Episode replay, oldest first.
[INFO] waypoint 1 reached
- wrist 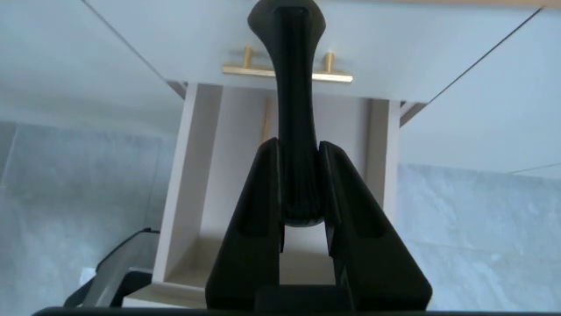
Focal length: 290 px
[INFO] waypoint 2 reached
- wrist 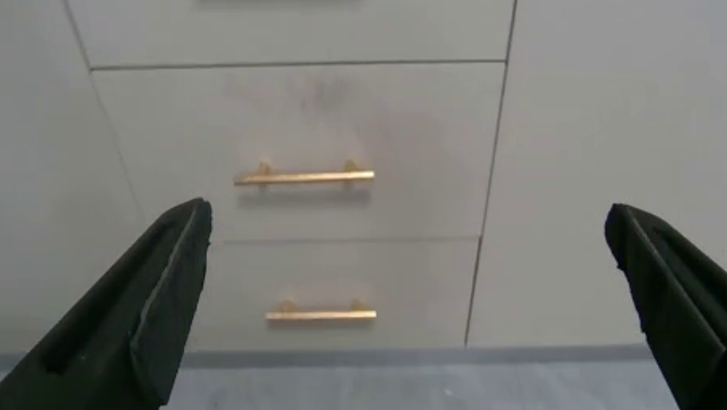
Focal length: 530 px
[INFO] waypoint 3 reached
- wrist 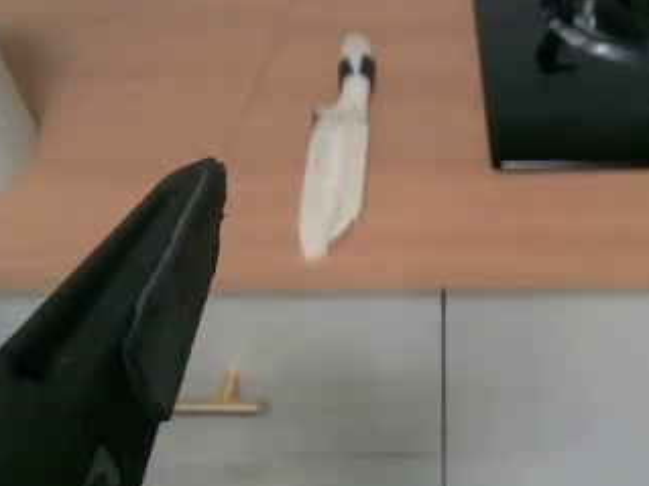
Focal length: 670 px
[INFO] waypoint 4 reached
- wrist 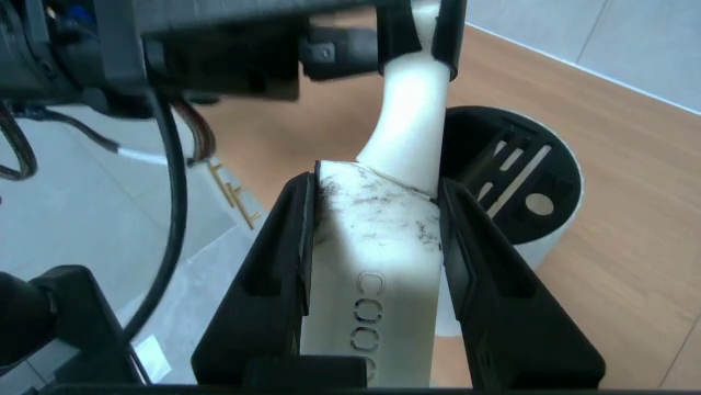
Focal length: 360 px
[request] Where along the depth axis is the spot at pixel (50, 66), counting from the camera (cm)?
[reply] 15.6 centimeters
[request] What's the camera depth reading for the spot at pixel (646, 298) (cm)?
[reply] 42.7 centimeters
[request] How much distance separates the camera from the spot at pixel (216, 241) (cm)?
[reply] 147.3 centimeters
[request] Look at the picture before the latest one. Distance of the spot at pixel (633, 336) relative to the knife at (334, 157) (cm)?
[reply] 26.1 centimeters
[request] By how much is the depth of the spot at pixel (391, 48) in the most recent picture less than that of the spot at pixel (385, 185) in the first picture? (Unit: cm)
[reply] 34.1 centimeters
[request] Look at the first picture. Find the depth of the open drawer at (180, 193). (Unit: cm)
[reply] 48.1 centimeters
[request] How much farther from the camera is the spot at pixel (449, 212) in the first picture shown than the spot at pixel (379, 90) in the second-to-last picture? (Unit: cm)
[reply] 38.2 centimeters
